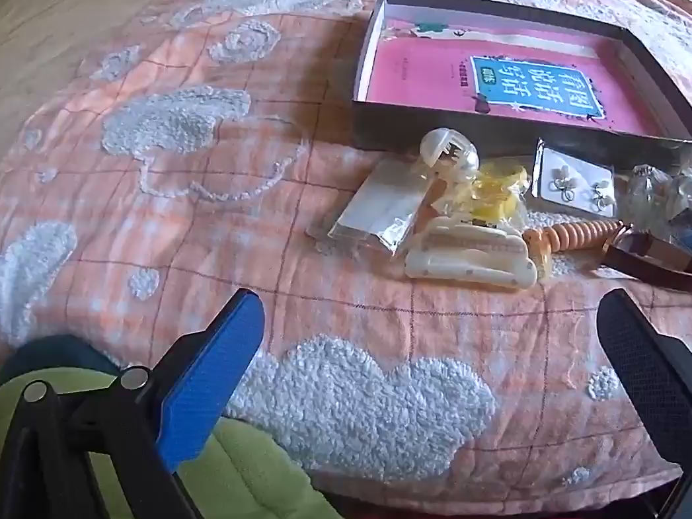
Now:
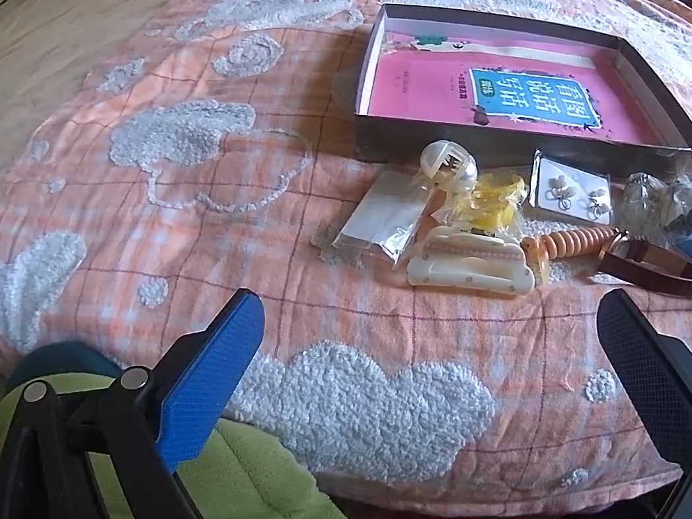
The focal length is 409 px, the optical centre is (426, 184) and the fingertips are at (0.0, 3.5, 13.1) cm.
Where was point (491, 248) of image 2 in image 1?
[493, 240]
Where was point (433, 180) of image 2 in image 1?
[433, 169]
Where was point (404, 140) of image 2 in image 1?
[403, 128]
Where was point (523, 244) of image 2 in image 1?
[525, 236]
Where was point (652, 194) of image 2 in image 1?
[656, 187]
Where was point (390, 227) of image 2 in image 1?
[389, 217]
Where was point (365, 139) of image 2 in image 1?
[362, 127]
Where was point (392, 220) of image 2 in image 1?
[391, 210]
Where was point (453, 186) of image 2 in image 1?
[453, 176]
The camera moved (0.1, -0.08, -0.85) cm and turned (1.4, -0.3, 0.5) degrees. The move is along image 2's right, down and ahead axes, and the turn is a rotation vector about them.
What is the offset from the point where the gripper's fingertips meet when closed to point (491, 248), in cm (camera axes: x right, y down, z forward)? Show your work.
Same point in image 1: (493, 240)
Lens distortion: small
Corrected for the turn = (493, 240) rotated by (-1.4, 0.3, -0.5) degrees = (496, 250)
Parallax in x = 496 - 491 = 5 px, too small to triangulate
Depth by eye: about 22.8 cm
Right of the camera: about 3.7 cm
Down from the camera: about 3.7 cm
Offset = (right, down, depth) - fingertips = (3.7, 3.7, 22.8) - (0.0, 3.5, 13.1) = (3.7, 0.2, 9.7) cm
Between the fingers? no
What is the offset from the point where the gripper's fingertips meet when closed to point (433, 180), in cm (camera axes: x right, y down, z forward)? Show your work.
Same point in image 1: (433, 169)
Lens distortion: small
Corrected for the turn = (433, 169) rotated by (-1.4, 0.3, -0.5) degrees = (435, 179)
Parallax in x = 435 - 433 = 2 px, too small to triangulate
Depth by eye: about 26.0 cm
Right of the camera = (x - centre x) * depth / focal length = (433 - 426) * 26.0 / 409 = 0.4 cm
Down from the camera = (y - centre y) * depth / focal length = (180 - 184) * 26.0 / 409 = -0.3 cm
Offset = (right, down, depth) - fingertips = (0.4, -0.3, 26.0) - (0.0, 3.5, 13.1) = (0.4, -3.8, 12.9) cm
Between the fingers? no
